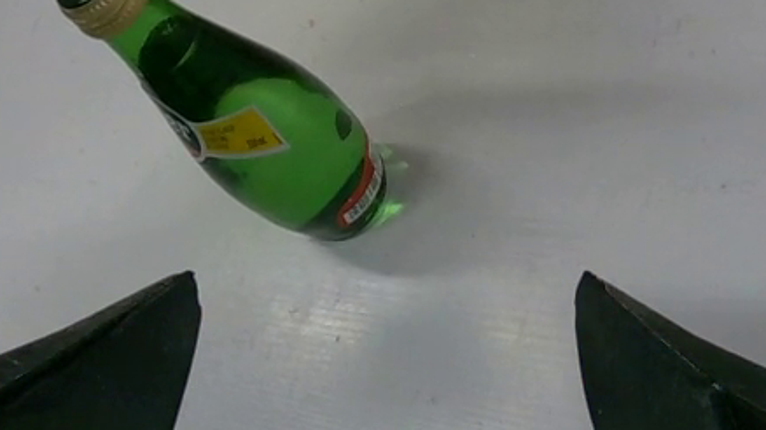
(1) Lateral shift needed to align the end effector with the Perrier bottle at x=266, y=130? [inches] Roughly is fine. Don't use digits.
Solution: Two inches to the left
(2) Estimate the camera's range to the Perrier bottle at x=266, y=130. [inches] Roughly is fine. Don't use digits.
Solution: Eleven inches
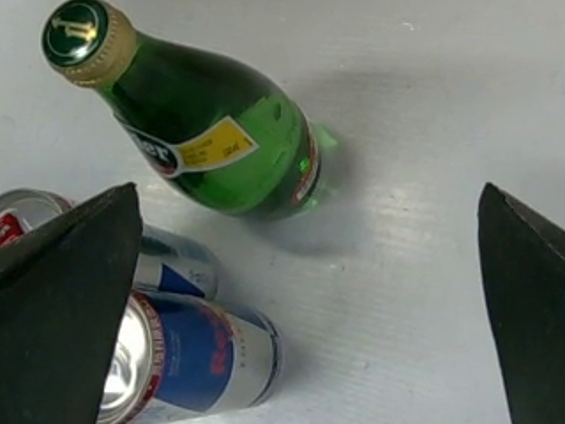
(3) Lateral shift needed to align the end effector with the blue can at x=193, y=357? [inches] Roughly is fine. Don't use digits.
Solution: Two inches to the left
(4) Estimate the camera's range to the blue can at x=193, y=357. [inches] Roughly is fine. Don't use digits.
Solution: Ten inches
